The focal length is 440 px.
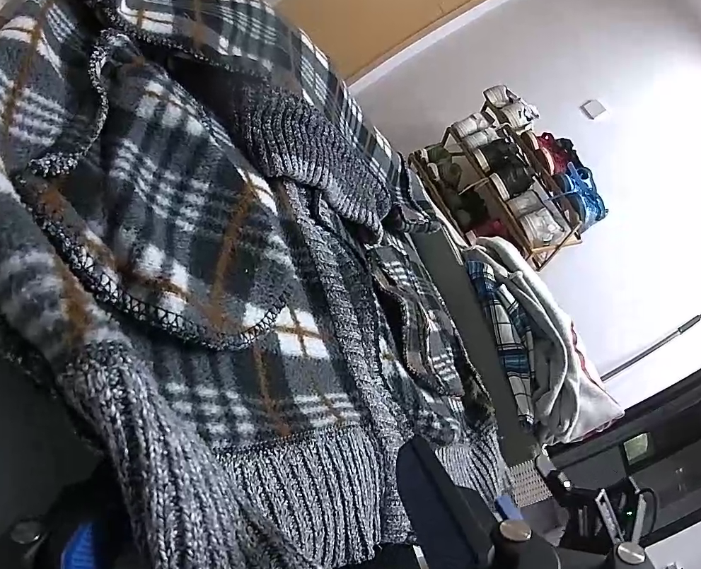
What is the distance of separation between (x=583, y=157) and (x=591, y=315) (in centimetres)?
63.2

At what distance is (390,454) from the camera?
0.199 metres

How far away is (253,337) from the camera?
0.164 m

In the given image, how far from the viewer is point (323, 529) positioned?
0.144 metres

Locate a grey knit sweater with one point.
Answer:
(198, 247)

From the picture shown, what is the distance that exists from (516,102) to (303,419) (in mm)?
1633

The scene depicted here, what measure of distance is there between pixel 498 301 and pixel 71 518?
0.527 meters

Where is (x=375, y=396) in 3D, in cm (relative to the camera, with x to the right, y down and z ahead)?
(1.4, 5.8, 22.1)

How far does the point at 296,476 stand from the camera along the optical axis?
14.4 centimetres

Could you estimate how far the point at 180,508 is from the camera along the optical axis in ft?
0.237

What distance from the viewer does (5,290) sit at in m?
0.070

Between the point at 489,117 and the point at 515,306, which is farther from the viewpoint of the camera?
the point at 489,117

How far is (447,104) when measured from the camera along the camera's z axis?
74.75 inches

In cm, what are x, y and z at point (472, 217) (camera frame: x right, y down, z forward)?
(43.5, -24.1, 149.7)

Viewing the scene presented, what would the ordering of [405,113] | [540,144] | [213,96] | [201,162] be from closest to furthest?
[201,162] → [213,96] → [540,144] → [405,113]

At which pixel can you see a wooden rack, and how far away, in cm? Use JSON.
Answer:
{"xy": [542, 169], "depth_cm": 136.7}

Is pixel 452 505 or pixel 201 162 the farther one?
pixel 201 162

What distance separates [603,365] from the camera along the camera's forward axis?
1320 mm

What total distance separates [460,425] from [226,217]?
0.824 feet
